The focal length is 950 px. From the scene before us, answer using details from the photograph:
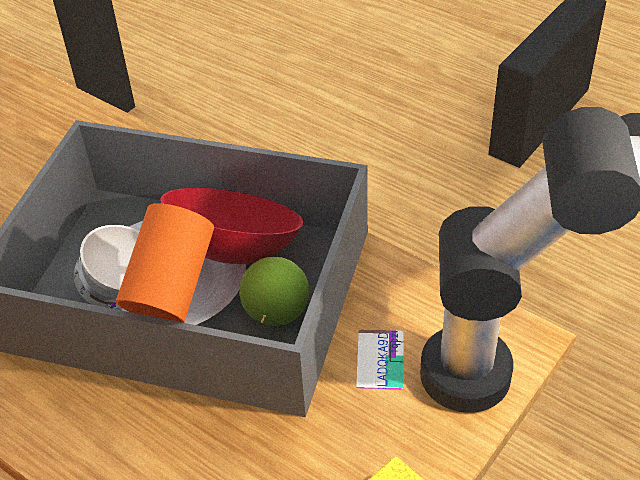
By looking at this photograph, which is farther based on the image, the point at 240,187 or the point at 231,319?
the point at 240,187

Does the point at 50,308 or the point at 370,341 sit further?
the point at 370,341

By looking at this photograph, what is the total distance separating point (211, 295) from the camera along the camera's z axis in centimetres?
119.4

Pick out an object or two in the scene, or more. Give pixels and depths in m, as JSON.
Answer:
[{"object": "mug", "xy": [165, 262], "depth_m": 0.997}, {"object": "bowl", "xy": [241, 219], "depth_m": 1.258}]

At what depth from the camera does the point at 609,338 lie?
2014 millimetres

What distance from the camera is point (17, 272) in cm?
117.6

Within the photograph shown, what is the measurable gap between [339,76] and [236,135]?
36.9 cm

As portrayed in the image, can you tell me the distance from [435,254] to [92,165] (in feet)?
3.497

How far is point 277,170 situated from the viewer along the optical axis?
1226mm

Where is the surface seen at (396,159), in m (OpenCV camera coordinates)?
(0.195, -0.205, 2.433)

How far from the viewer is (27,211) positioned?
1.175 metres

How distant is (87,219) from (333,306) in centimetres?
39.6

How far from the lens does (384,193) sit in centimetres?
234.8

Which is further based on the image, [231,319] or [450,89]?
[450,89]

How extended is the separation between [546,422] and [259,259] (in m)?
0.951

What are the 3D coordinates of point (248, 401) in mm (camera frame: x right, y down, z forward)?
(-81, 184, 1086)

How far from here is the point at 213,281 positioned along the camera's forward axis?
1215mm

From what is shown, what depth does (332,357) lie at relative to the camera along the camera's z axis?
3.720 ft
